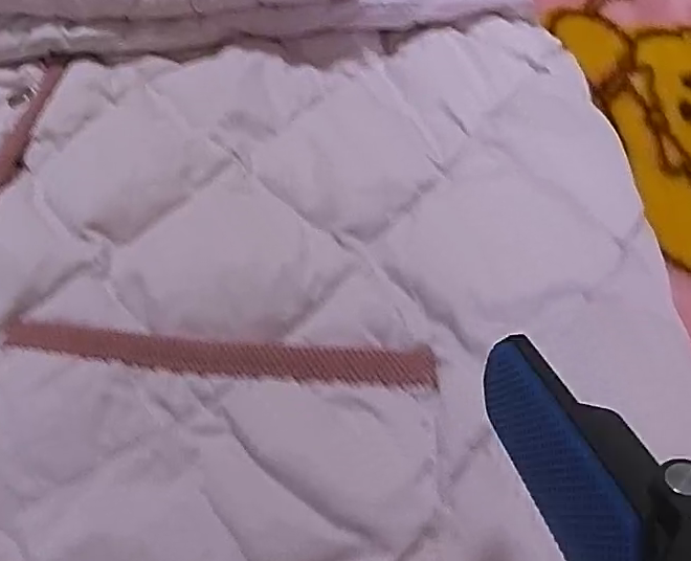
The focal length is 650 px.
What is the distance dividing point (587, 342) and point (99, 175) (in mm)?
195

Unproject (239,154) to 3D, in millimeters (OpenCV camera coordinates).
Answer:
(-42, -50, 250)

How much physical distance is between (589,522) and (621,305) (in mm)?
132

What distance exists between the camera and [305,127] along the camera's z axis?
0.258 m

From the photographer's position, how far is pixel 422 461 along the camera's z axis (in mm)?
177

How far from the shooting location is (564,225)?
8.61 inches

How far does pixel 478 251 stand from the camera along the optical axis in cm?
21.5

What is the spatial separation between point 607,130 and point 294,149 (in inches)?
5.23

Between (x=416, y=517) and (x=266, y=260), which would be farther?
(x=266, y=260)

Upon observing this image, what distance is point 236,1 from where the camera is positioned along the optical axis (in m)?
0.277

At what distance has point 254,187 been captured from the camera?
240mm

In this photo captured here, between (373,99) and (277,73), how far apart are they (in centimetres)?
4.8

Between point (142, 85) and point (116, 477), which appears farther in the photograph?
point (142, 85)

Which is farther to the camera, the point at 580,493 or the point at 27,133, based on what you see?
the point at 27,133

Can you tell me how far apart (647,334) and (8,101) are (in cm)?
30.0

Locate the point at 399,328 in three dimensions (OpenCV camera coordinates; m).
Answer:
(0.017, 0.015, 0.202)

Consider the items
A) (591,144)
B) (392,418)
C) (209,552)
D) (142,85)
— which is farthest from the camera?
(142,85)

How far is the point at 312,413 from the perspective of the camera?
7.28 inches

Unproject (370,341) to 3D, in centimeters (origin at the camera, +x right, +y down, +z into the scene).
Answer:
(0.8, 1.9, 19.9)

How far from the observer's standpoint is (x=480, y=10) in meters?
0.298

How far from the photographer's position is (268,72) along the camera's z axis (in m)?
0.281

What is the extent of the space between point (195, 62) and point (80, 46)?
6.5 cm

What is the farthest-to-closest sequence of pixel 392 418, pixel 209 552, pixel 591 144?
pixel 591 144, pixel 392 418, pixel 209 552
